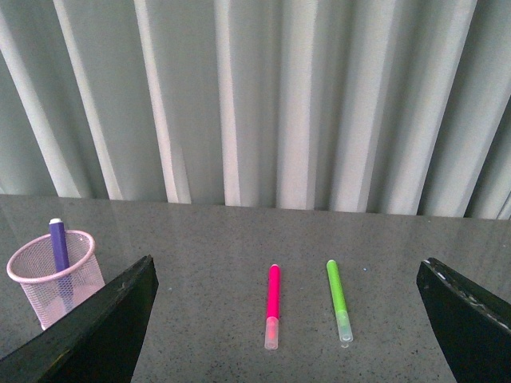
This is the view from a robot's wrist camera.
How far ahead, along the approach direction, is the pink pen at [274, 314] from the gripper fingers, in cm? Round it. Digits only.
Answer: 20
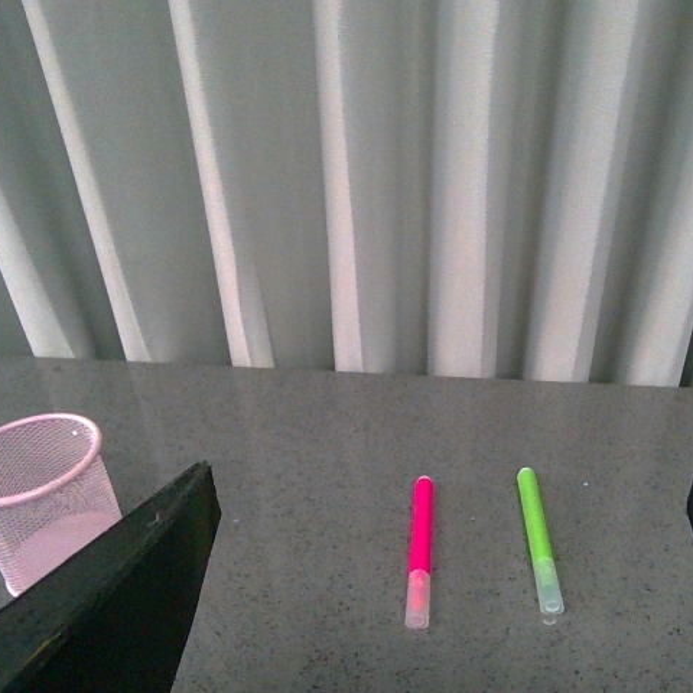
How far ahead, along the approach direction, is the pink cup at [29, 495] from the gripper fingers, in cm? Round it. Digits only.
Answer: 16
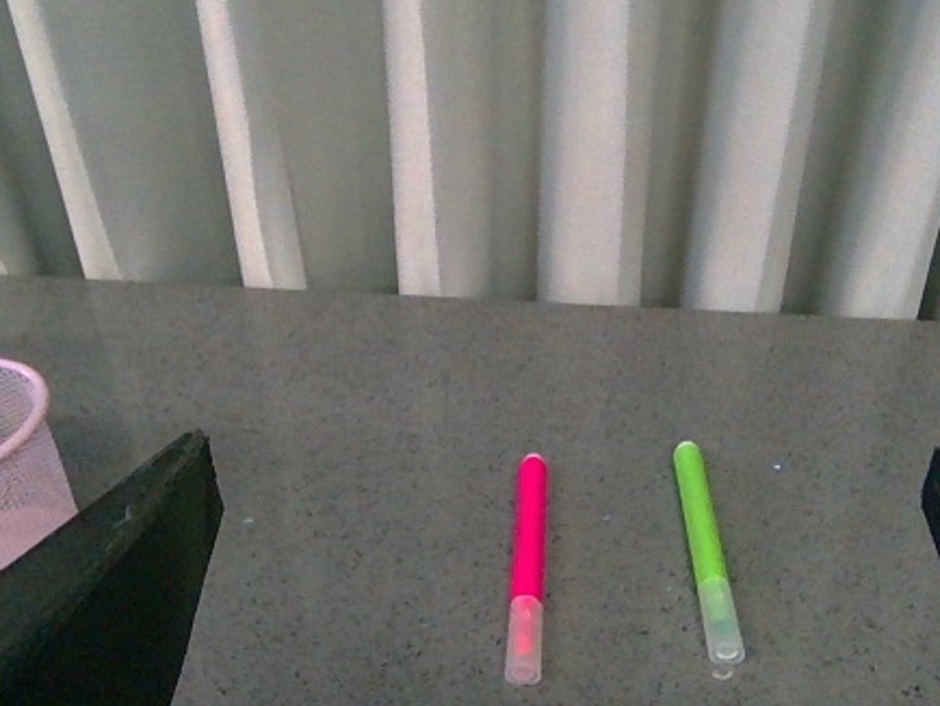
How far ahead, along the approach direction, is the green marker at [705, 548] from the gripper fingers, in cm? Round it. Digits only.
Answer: 22
